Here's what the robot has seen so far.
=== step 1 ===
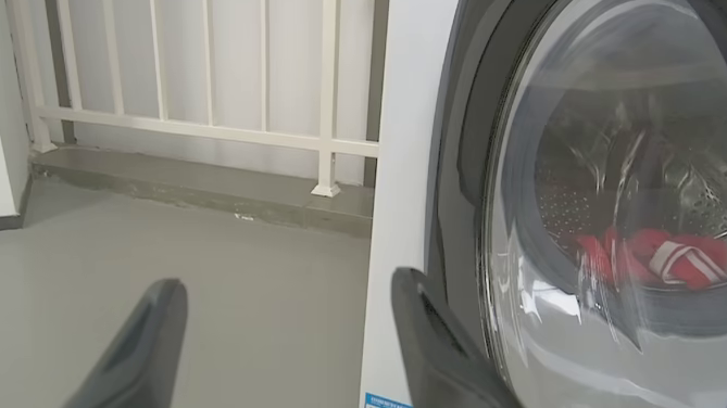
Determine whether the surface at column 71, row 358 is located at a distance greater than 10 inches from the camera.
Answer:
yes
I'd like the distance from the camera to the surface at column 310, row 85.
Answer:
49.3 inches
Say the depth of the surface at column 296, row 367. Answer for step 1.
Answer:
33.7 inches
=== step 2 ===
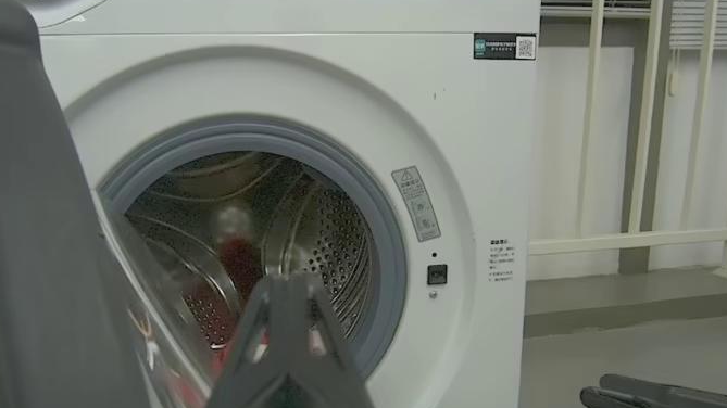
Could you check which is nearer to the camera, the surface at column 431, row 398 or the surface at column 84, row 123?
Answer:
the surface at column 84, row 123
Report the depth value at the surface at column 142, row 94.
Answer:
16.8 inches
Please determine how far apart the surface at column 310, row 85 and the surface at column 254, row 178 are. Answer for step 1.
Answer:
14.0 inches
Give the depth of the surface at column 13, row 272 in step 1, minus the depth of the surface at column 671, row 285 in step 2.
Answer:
-18.7 inches
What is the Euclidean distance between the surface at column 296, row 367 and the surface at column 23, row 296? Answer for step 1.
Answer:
22.3 inches
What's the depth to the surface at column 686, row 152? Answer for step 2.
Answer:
58.6 inches
